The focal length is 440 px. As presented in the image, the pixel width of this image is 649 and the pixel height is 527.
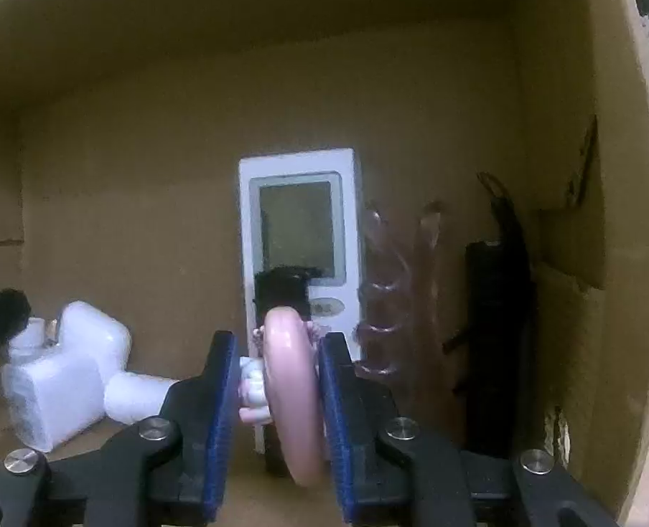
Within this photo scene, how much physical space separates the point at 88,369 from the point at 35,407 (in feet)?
0.113

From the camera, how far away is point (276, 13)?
0.141m

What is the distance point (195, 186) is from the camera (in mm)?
186

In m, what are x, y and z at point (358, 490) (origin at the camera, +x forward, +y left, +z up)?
(0.068, -0.006, -0.038)

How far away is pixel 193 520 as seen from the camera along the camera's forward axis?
0.064 meters

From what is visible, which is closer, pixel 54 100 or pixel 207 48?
pixel 207 48

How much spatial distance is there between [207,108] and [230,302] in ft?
0.281

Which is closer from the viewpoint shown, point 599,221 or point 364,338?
point 599,221

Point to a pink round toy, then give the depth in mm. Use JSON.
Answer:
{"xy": [292, 391], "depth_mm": 104}

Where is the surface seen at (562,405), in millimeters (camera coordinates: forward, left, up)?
(113, -71, -43)

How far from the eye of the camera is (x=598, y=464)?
79 millimetres

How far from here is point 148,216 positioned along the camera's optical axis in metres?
0.194

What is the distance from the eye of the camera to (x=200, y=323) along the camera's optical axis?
19.0cm

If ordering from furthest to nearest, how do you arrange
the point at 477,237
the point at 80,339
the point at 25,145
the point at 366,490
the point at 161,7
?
the point at 25,145
the point at 80,339
the point at 477,237
the point at 161,7
the point at 366,490

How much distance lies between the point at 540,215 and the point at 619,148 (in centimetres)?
7.8

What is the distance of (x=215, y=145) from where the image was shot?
0.182m

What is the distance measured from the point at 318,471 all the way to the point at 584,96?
119mm

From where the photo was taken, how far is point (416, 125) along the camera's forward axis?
159mm

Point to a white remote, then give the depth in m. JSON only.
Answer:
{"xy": [299, 233], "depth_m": 0.155}
